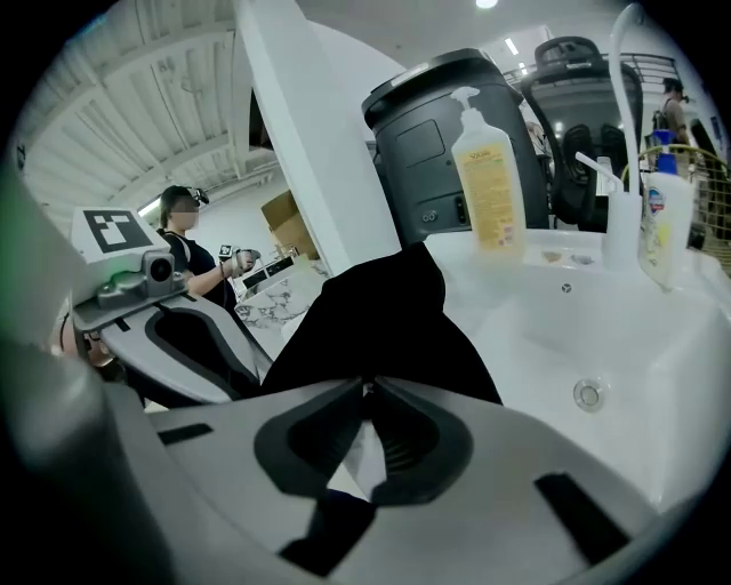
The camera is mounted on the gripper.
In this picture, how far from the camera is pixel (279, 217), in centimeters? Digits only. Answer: 134.6
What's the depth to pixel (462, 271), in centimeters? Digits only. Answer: 32.9
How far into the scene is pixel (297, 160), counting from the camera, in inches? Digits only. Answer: 18.7
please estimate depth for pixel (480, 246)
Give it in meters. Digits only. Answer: 0.293
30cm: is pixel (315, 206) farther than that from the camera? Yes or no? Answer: Yes
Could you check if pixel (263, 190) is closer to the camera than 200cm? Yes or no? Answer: No
